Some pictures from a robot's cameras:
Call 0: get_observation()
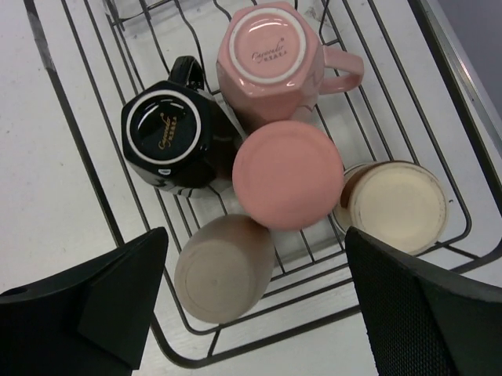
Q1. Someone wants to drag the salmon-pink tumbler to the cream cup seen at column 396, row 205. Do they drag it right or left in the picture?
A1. Right

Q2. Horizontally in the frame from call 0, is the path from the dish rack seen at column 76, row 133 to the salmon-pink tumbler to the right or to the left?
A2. Right

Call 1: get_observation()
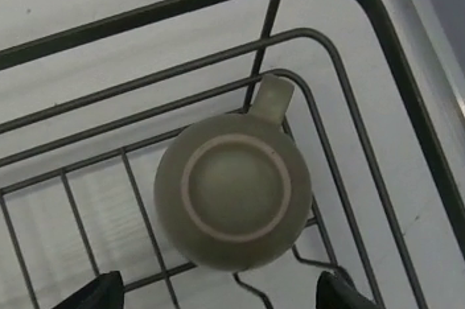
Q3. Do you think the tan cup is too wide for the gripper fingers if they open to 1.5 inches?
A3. Yep

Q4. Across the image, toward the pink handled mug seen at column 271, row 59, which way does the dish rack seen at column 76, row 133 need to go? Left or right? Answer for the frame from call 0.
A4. Right

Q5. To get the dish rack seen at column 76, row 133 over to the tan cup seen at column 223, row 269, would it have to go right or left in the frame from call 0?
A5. Right

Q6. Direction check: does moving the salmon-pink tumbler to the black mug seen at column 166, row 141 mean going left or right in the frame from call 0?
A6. Left

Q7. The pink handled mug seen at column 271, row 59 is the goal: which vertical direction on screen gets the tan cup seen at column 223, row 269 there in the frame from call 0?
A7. Up

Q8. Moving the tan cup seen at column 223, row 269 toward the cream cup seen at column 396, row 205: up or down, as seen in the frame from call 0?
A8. Up

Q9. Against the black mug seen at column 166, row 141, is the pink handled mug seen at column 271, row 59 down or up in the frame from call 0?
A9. Up

